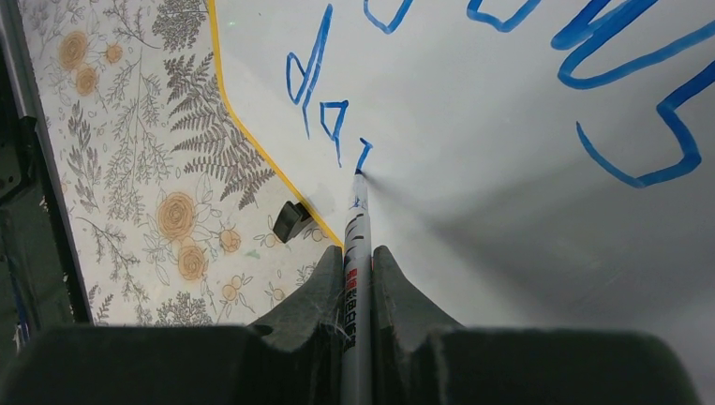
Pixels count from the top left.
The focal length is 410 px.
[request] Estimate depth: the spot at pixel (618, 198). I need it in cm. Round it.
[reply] Roughly 10 centimeters from the viewpoint.
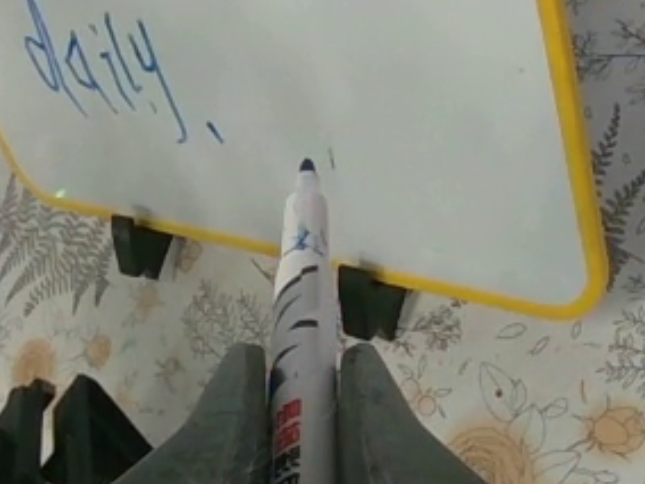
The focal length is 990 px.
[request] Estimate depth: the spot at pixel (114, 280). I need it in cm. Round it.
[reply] Roughly 53 centimeters from the viewpoint.
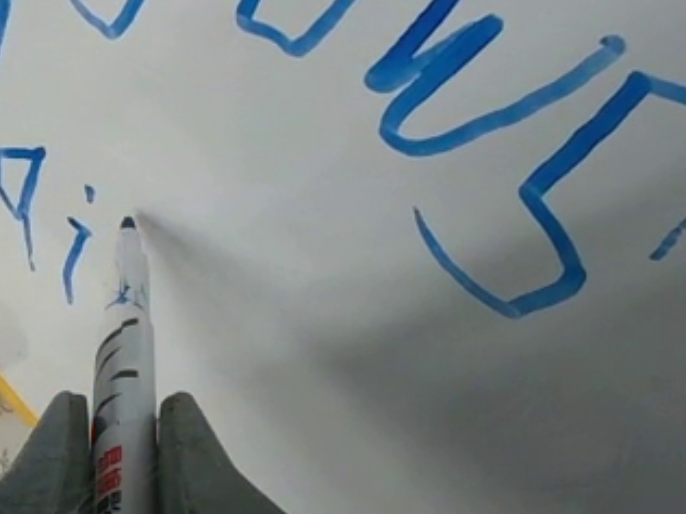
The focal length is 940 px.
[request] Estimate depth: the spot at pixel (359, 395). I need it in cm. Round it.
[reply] Roughly 18 centimeters from the viewpoint.
